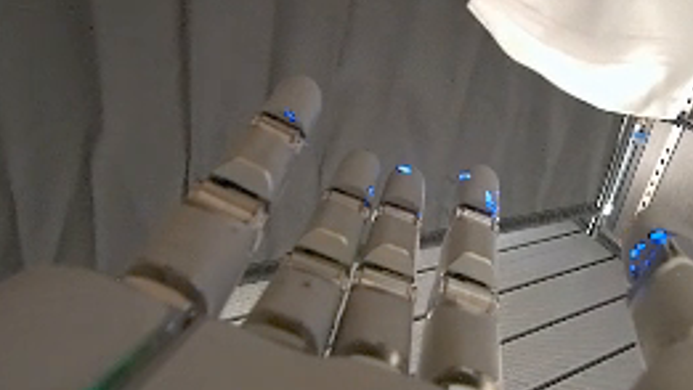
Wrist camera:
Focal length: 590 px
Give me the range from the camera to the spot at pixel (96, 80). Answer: I'd say 64.5 centimetres.
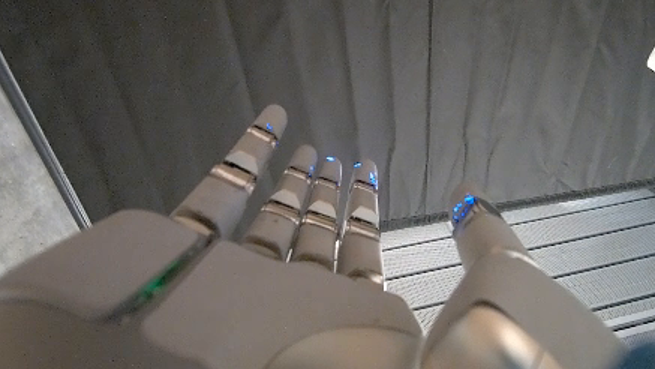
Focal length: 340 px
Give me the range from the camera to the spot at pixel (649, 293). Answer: I'd say 141.9 centimetres.
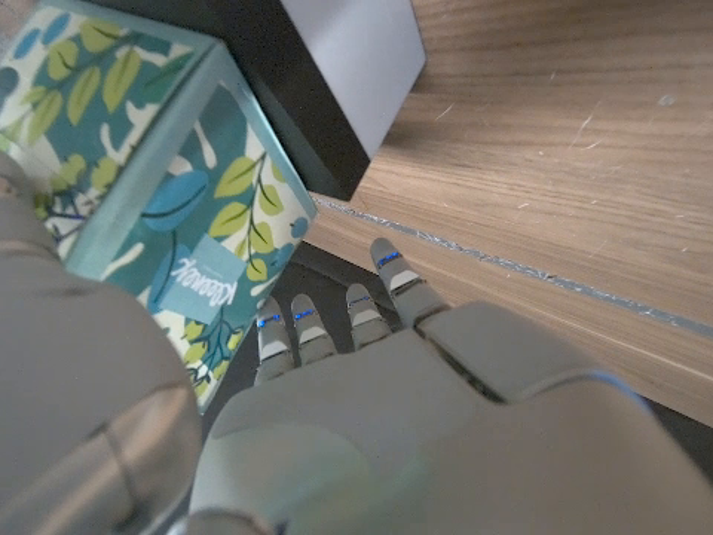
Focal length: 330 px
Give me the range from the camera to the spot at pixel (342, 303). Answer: I'd say 70.8 centimetres.
